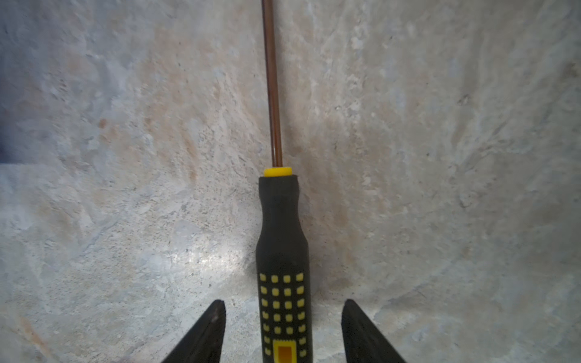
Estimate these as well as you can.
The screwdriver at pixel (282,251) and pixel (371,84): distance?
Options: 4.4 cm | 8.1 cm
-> 8.1 cm
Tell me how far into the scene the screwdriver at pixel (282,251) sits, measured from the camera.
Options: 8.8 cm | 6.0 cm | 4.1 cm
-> 8.8 cm
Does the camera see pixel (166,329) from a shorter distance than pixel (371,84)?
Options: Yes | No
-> No
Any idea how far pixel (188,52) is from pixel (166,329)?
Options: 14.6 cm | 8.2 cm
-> 14.6 cm
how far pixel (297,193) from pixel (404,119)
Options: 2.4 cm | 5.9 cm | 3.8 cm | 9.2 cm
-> 5.9 cm
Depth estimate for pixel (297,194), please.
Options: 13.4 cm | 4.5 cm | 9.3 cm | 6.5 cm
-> 9.3 cm
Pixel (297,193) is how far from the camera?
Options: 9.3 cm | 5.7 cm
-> 9.3 cm
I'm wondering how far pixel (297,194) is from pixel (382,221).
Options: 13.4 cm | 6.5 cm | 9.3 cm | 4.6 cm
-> 4.6 cm
